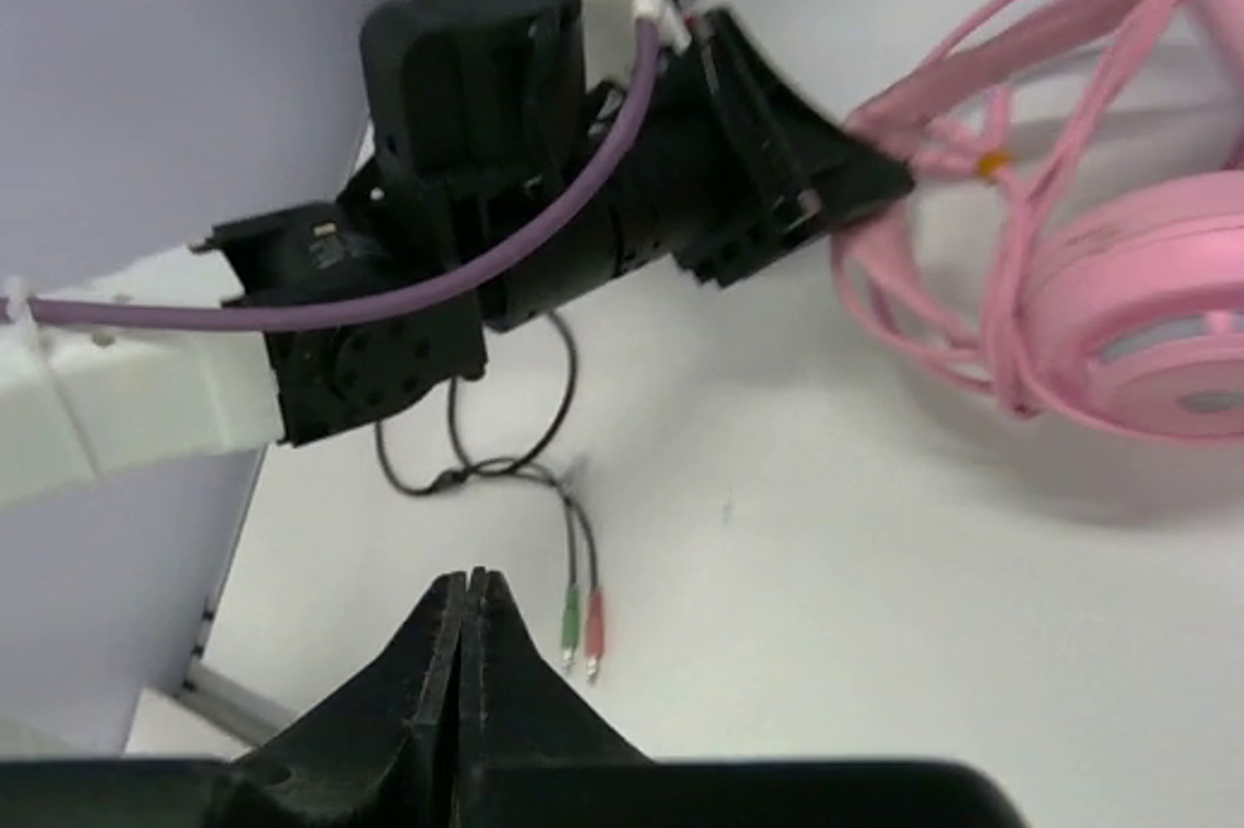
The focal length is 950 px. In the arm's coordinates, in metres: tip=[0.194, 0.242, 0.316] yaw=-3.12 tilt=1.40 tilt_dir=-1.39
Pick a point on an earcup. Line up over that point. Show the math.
Earcup: pixel (1149, 301)
Going straight down, the gripper lands at: (1036, 786)
Error right in the image ≈ 0.088 m
Error up in the image ≈ 0.114 m
Image right, in the arm's axes = (cos(yaw), sin(yaw)) = (cos(-3.12), sin(-3.12)) = (-1.000, -0.022)
Image up, in the arm's axes = (-sin(yaw), cos(yaw)) = (0.022, -1.000)
Move = error right * image right + error up * image up = 0.088 * (-1.000, -0.022) + 0.114 * (0.022, -1.000) = (-0.085, -0.116) m
Target = tip + move = (0.194, 0.242) + (-0.085, -0.116) = (0.109, 0.126) m
Length of the move = sqrt((-0.085)^2 + (-0.116)^2) = 0.144 m
Lined up before moving (within 0.02 m)? 0.144 >= 0.02, so no
